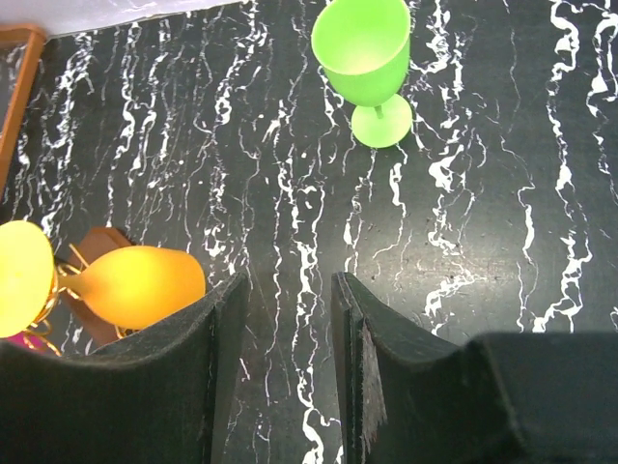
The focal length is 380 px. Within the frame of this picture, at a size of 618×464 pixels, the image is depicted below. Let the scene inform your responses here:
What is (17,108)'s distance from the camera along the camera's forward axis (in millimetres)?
662

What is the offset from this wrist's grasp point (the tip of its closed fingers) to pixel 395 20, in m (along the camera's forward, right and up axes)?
(0.176, 0.082, 0.202)

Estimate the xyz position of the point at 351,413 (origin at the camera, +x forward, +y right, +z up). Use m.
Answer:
(0.092, 0.010, -0.043)

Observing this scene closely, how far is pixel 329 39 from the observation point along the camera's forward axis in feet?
1.11

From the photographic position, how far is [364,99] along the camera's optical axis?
0.36 metres

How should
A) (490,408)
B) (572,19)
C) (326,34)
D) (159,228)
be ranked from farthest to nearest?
(159,228) → (572,19) → (326,34) → (490,408)

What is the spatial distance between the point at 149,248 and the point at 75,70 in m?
0.50

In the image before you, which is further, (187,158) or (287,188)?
(187,158)

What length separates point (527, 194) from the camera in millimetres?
411

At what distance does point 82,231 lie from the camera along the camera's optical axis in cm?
58.4

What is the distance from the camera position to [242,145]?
52.7 centimetres

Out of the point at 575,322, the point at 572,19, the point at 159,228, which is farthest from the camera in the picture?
the point at 159,228

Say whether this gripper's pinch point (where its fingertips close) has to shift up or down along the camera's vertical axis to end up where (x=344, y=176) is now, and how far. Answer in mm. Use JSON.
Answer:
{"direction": "up", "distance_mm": 91}

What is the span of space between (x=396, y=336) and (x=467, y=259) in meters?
0.37

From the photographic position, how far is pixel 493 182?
42.3 centimetres

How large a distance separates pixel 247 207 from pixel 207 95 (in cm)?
19.1

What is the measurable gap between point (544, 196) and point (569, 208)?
0.03 m

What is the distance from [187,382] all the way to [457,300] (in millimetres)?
394

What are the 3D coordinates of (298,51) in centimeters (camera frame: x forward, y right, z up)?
(52.8, -1.5, 25.6)

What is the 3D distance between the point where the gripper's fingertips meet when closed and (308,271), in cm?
32.0

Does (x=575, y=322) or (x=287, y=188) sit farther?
(x=287, y=188)

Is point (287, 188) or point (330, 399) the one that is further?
point (287, 188)

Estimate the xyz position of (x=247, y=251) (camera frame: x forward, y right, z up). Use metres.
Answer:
(0.497, -0.081, -0.021)

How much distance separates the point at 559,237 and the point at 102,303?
0.44m

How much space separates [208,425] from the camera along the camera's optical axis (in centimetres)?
8.1

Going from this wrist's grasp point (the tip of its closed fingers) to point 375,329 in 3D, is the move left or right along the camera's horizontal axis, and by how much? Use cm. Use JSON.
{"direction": "right", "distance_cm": 2.3}

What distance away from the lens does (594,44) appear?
0.42 meters
